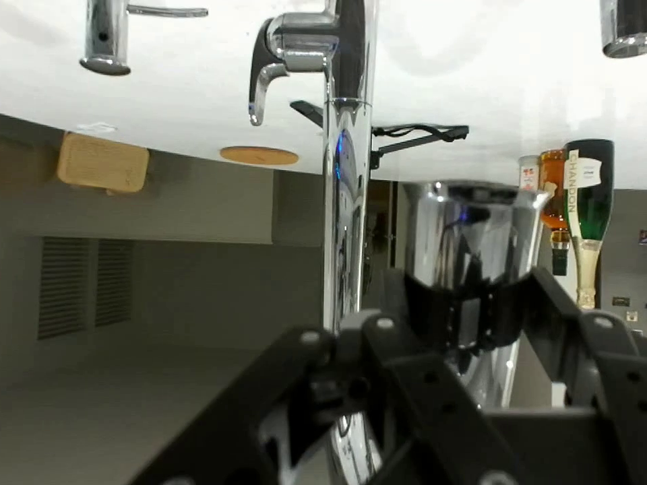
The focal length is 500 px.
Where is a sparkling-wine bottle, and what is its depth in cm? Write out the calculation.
Position in the image: (588, 184)
Endpoints: (568, 223), (608, 224)
Span in pixels = √((608 − 568)² + (224 − 223)²) = 40 px
Physical span ≈ 7.8 cm
Distance = focal length × physical span ÷ span in pixels = 500 × 7.8 ÷ 40 = 97.5 cm
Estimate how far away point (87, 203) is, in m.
5.221
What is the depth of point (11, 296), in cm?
539.5
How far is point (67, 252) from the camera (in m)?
6.222
